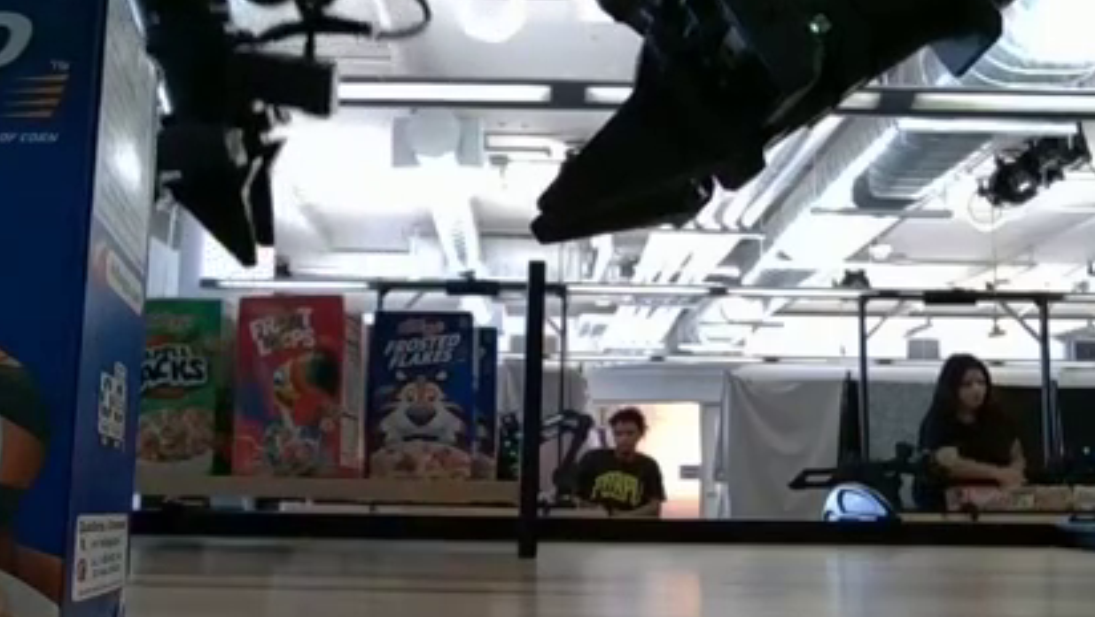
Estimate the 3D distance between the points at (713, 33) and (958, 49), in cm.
12.2
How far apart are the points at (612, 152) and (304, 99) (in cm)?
27.4
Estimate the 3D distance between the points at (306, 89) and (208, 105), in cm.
6.1
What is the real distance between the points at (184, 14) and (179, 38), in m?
0.017
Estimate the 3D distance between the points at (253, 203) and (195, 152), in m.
0.132
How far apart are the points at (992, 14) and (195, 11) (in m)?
0.434
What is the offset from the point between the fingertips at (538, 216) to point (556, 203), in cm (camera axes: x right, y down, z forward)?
0.7, 0.0, -2.5
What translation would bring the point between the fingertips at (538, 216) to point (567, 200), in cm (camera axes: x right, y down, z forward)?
1.2, -0.1, -2.6
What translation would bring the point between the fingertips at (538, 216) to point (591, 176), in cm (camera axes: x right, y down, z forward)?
2.1, -0.9, -2.9
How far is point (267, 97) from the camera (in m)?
0.537
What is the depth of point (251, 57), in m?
0.530
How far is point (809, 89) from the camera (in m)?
0.294
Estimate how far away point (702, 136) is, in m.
0.338
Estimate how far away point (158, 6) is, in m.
0.510
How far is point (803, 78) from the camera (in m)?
0.292
